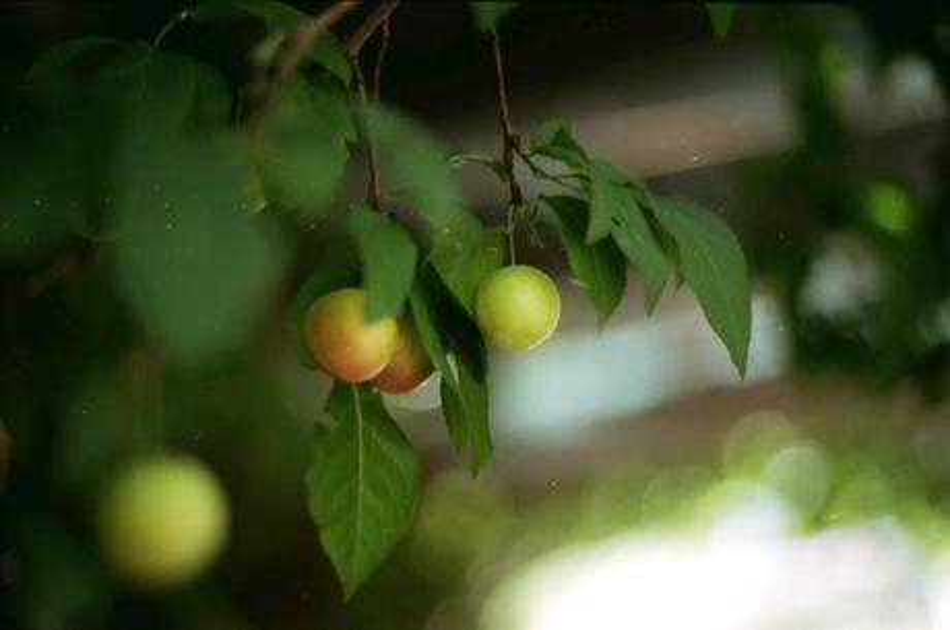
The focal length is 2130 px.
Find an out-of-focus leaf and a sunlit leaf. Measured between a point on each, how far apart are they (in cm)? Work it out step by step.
Out-of-focus leaf: pixel (191, 242), depth ≈ 50.5 cm
Sunlit leaf: pixel (360, 484), depth ≈ 72.8 cm
Offset across the image ≈ 8.0 cm
Depth offset = 72.8 - 50.5 = 22.3 cm
Total distance = √(offset across the image² + depth offset²) = √(8.0² + 22.3²) = 23.7 cm
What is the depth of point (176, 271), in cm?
49.9
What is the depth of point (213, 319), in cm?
49.1
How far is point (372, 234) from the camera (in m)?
0.641
